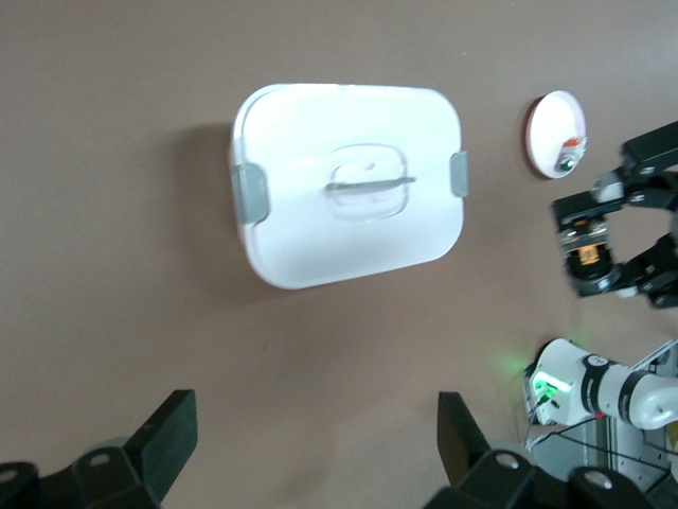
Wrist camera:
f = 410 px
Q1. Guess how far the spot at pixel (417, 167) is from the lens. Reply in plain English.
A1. From where the picture was taken, the spot at pixel (417, 167) is about 56.3 cm away.

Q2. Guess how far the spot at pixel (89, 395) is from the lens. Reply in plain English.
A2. From where the picture was taken, the spot at pixel (89, 395) is about 54.2 cm away.

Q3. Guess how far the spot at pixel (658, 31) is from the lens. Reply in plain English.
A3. From where the picture was taken, the spot at pixel (658, 31) is about 104.3 cm away.

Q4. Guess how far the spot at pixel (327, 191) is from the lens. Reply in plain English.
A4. From where the picture was taken, the spot at pixel (327, 191) is about 50.5 cm away.

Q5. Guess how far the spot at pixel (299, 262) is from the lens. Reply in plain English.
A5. From where the picture was taken, the spot at pixel (299, 262) is about 49.6 cm away.

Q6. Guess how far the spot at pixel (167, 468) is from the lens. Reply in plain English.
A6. From where the picture was taken, the spot at pixel (167, 468) is about 12.8 cm away.

